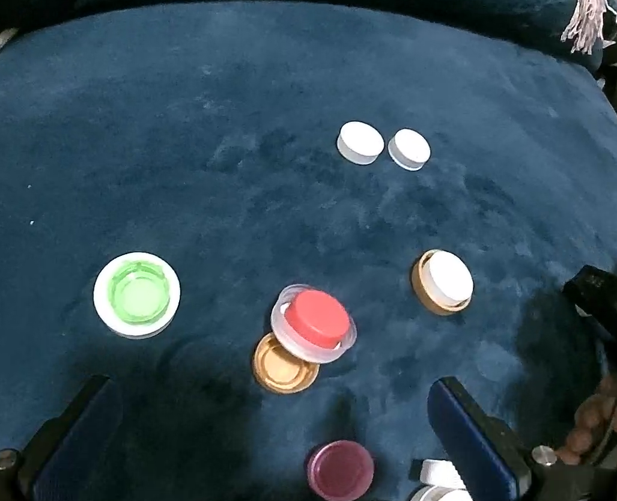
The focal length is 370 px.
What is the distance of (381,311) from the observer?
0.644ft

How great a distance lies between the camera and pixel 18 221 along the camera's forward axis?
6.24 inches

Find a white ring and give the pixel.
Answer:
(136, 295)

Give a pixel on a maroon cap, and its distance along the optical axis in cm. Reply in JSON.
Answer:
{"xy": [339, 470], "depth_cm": 14.7}

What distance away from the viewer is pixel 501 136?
320 mm

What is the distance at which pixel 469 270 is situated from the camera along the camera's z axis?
228 mm

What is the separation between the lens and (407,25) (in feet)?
1.218

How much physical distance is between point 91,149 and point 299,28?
224 mm

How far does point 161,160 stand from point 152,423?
145 mm

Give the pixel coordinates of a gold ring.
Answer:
[444, 280]

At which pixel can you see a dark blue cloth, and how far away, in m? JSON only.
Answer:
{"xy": [160, 144], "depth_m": 0.206}

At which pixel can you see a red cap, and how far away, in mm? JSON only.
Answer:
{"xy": [314, 322], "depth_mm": 161}

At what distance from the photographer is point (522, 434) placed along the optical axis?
0.185 meters

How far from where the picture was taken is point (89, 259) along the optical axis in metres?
0.164

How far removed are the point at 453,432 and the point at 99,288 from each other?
0.497 ft

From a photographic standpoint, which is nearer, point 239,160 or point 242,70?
point 239,160

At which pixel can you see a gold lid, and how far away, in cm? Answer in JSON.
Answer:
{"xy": [283, 367], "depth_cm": 16.2}

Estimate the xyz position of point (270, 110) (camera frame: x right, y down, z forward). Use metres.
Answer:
(-0.025, -0.097, 0.242)

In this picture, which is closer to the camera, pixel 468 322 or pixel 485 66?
pixel 468 322

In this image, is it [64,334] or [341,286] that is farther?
[341,286]

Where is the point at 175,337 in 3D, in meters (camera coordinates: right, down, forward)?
(-0.062, 0.040, 0.161)

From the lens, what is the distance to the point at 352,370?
0.582 feet

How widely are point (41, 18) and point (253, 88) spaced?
0.234 m
